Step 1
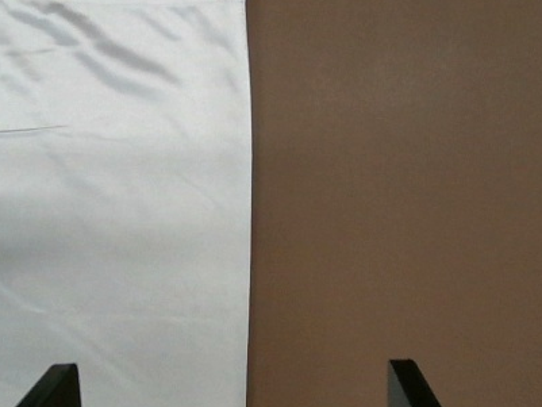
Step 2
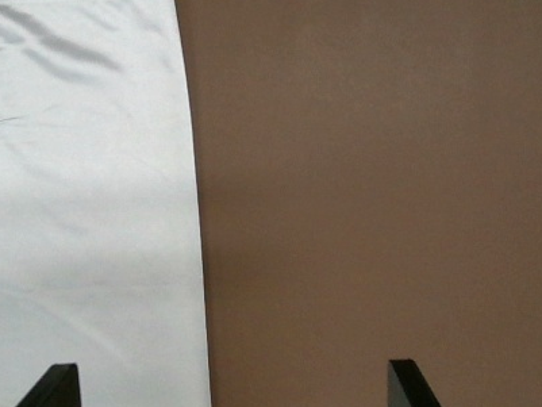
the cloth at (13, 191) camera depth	597 mm
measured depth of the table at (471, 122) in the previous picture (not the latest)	529 mm
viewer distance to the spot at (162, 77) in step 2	577 mm
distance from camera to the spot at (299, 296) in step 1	564 mm
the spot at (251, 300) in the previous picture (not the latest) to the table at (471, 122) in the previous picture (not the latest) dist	294 mm
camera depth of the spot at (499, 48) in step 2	572 mm
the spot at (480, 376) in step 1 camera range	574 mm
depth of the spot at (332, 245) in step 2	606 mm
